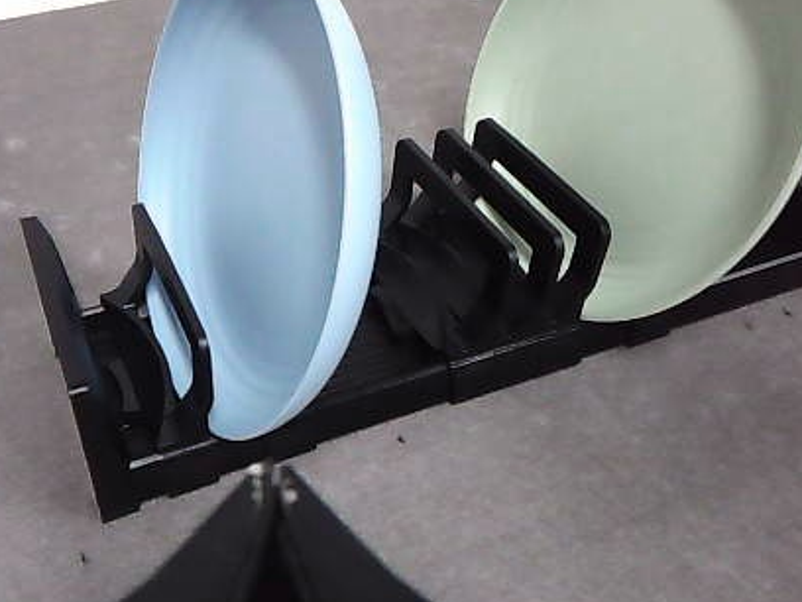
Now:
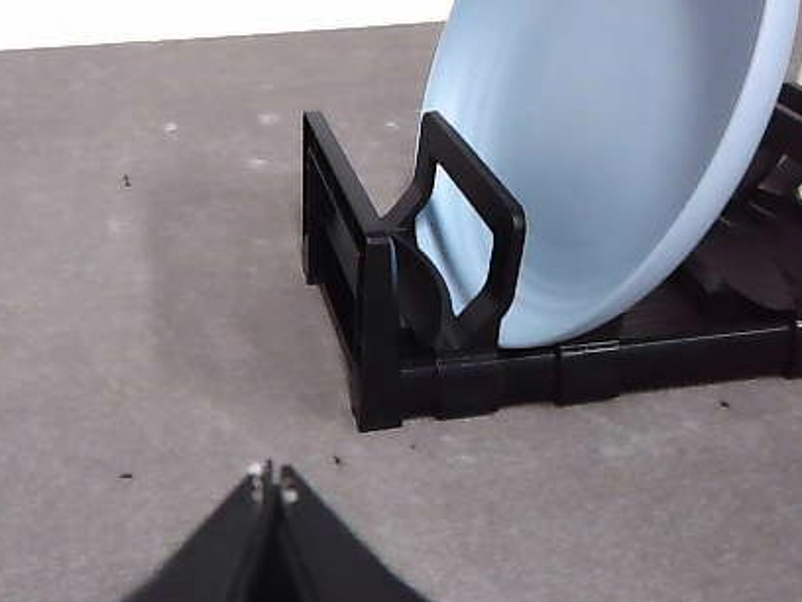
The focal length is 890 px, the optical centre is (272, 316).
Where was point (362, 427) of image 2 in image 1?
[105, 518]
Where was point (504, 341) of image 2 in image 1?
[214, 427]
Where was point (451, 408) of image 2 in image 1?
[180, 485]
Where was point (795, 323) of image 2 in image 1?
[449, 364]
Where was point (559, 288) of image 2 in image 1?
[255, 374]
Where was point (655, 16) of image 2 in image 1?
[302, 138]
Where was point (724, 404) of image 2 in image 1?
[400, 440]
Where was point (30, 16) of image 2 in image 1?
out of view
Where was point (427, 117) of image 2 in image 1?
[136, 208]
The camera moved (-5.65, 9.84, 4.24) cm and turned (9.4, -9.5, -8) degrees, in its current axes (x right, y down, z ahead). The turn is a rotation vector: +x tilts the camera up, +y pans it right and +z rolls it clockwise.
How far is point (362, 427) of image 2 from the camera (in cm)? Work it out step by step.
In image 1: (105, 518)
Lens distortion: small
Without the rotation = (105, 518) rotated by (-9.4, 9.5, 8) degrees = (212, 657)
Shift in y = 657 - 427 = 230 px
Pixels from centre = 657 - 316 = 341 px
Depth = (focal length × move down - pixels from centre × move ahead) / shift = (890 × 9.84 - 341 × 4.24) / 230 = (8757.6 - 1445.84) / 230 = 7311.76 / 230 = 31.8 cm
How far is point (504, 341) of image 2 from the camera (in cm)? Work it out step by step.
In image 1: (214, 427)
Lens distortion: small
Without the rotation = (214, 427) rotated by (-9.4, 9.5, 8) degrees = (336, 581)
Shift in y = 581 - 341 = 240 px
Pixels from centre = 581 - 316 = 265 px
Depth = (focal length × move down - pixels from centre × move ahead) / shift = (890 × 9.84 - 265 × 4.24) / 240 = (8757.6 - 1123.6) / 240 = 7634 / 240 = 31.8 cm
